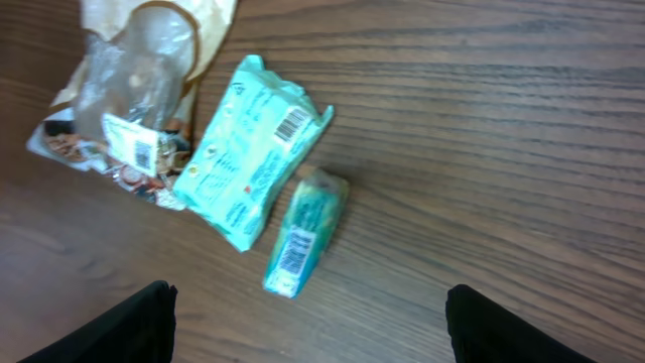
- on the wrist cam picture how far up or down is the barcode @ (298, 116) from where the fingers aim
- 1.9 centimeters up
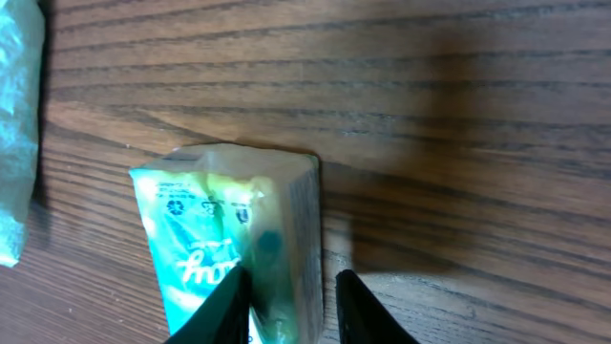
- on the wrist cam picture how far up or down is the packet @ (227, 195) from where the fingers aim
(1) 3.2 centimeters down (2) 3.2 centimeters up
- 2
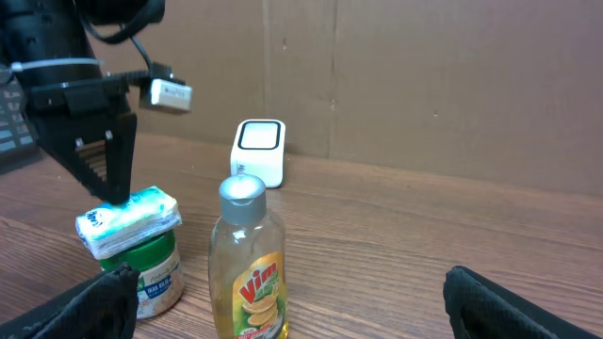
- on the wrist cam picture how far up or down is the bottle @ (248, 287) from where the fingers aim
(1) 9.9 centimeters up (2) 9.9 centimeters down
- 2
